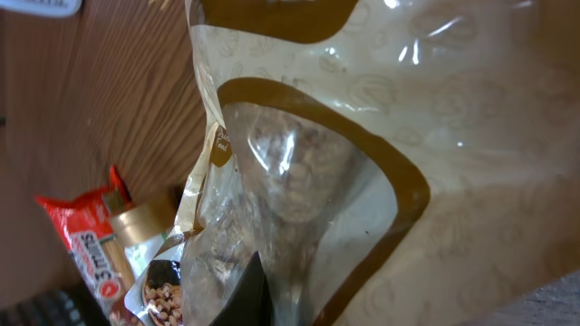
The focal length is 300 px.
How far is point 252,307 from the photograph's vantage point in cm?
6.1

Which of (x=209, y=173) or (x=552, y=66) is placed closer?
(x=552, y=66)

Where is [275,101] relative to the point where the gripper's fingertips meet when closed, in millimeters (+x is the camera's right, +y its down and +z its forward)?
(-5, -62, 36)

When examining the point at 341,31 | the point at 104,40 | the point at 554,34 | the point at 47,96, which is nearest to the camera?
the point at 554,34

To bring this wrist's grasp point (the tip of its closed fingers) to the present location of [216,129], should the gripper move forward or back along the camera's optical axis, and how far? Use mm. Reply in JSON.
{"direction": "forward", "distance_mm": 49}

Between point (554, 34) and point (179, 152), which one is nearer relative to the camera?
point (554, 34)

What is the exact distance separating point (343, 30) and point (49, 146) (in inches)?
21.32

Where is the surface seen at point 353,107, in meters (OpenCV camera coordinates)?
(0.027, -0.022, 0.118)

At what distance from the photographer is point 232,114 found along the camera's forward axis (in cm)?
13.7

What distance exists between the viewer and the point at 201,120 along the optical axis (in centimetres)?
19.2

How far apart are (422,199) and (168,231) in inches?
7.09

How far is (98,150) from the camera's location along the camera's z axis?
334 mm

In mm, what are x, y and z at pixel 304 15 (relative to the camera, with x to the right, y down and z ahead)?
(7, -62, 123)

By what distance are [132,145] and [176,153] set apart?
7.4 centimetres

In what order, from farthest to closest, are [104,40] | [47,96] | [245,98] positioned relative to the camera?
1. [47,96]
2. [104,40]
3. [245,98]

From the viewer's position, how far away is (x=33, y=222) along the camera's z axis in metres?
0.802

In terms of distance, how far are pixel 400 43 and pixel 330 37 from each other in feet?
0.093

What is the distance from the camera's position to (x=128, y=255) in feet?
0.713

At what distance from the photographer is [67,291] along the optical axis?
22.64 inches

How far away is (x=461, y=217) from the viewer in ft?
0.342

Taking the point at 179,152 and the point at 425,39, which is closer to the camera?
the point at 425,39

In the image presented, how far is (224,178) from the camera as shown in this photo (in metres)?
0.139

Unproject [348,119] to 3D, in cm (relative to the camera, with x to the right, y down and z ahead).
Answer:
(2.5, -1.7, 11.9)

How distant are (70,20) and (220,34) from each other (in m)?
0.230

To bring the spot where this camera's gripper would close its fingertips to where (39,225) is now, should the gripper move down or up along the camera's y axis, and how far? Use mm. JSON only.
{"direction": "down", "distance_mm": 141}

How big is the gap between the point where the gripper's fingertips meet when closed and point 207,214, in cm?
6.4

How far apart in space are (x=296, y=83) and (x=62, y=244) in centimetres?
80.4
